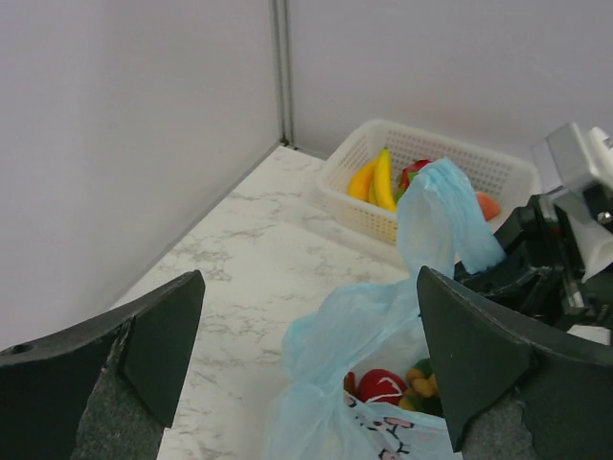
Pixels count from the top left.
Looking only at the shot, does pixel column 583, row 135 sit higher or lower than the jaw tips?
Higher.

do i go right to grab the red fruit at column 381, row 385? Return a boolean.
True

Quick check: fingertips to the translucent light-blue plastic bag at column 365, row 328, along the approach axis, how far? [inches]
Roughly 1.1 inches.

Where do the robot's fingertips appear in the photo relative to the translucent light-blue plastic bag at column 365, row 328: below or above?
Above.

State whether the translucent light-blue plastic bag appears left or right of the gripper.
Right.

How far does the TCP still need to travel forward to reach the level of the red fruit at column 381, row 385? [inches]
Roughly 1.7 inches.

